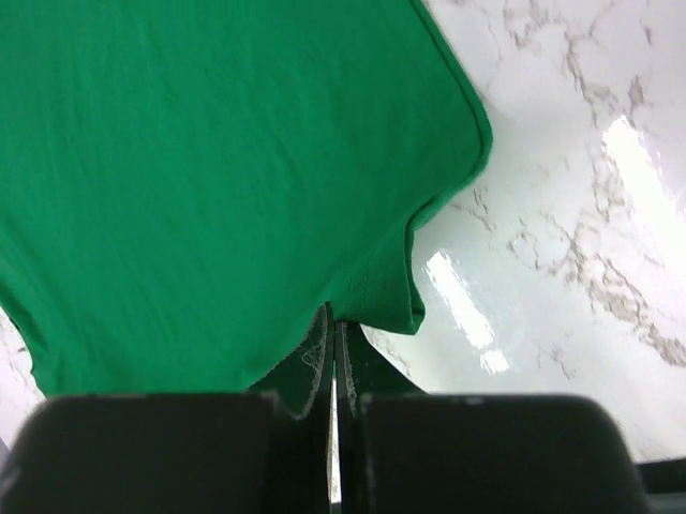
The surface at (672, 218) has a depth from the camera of 18cm.
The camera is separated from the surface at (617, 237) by 19cm.
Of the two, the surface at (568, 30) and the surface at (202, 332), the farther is the surface at (202, 332).
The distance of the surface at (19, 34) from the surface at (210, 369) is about 31cm.
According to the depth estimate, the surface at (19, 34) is 33cm from the camera.
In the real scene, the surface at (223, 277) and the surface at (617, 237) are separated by 25cm, point to point.
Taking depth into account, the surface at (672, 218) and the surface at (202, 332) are 32cm apart.
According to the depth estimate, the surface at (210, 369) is 36cm from the camera.
